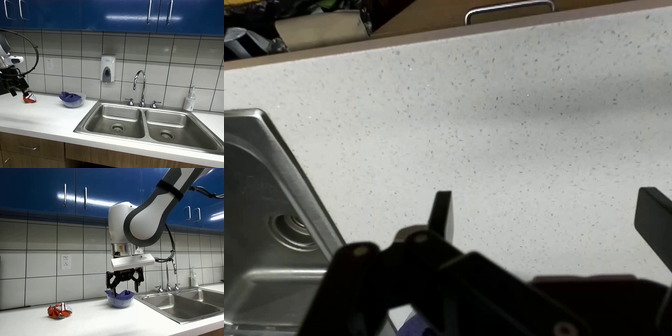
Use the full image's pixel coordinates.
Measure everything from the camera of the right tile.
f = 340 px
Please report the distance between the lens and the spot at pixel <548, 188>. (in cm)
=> 36.0 centimeters.
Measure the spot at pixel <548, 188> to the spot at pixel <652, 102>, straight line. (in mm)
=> 131 millimeters.
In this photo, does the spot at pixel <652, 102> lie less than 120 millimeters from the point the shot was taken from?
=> No.
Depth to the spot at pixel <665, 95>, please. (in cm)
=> 27.8 centimeters.
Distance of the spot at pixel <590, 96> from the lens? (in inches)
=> 11.6 inches.
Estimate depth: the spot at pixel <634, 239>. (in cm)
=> 37.6 centimeters.
